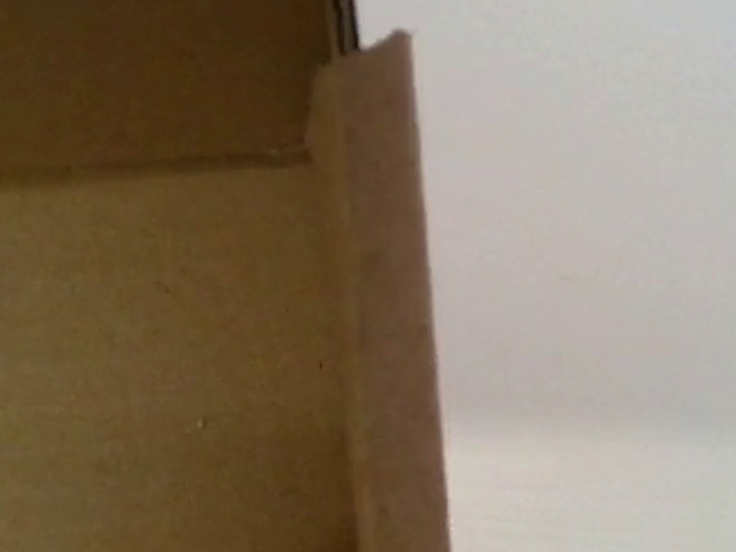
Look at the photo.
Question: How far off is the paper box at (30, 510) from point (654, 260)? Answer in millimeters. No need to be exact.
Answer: The straight-line distance between point (654, 260) and the paper box at (30, 510) is 213 mm.

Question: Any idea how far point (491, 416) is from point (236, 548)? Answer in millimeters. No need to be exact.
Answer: From point (491, 416) to point (236, 548) it is 152 mm.

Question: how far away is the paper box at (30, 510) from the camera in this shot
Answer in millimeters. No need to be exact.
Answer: The paper box at (30, 510) lies at roughly 127 mm from the camera.

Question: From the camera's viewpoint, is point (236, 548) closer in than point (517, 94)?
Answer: Yes.

